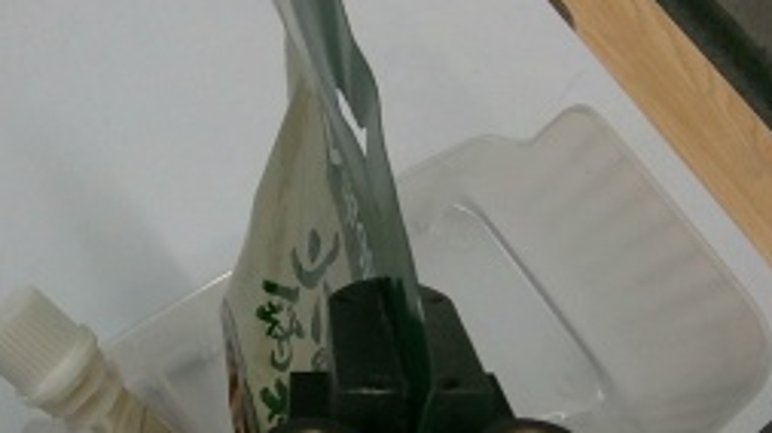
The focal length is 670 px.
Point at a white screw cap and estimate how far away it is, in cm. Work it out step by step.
Location: (32, 343)
Edge pixels: (5, 376), (66, 316)
Apparent size = √((66 - 5)² + (376 - 316)²) = 86 px
True size ≈ 1.5 cm
Distance from the camera = focal length × true size / apparent size = 670 × 1.5 / 86 = 11.7 cm
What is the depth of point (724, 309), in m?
0.248
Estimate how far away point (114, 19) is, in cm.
34.3
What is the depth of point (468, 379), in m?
0.085
